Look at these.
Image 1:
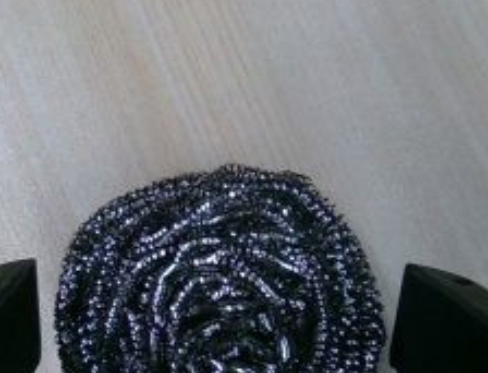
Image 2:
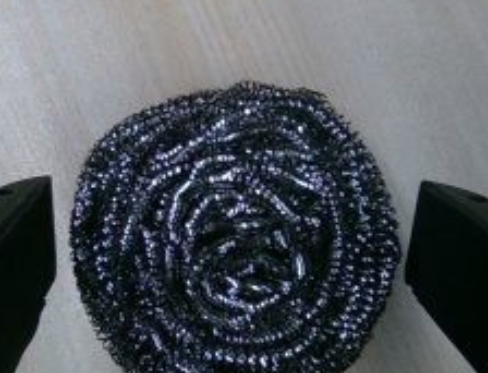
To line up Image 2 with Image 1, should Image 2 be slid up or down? down
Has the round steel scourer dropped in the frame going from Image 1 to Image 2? no
